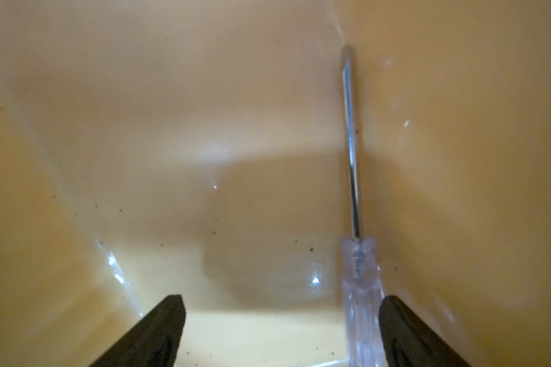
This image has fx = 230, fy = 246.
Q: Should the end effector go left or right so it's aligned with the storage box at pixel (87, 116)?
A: Left.
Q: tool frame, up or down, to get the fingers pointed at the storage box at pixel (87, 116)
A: Up.
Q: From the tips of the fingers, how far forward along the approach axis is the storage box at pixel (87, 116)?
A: Approximately 3.4 cm.
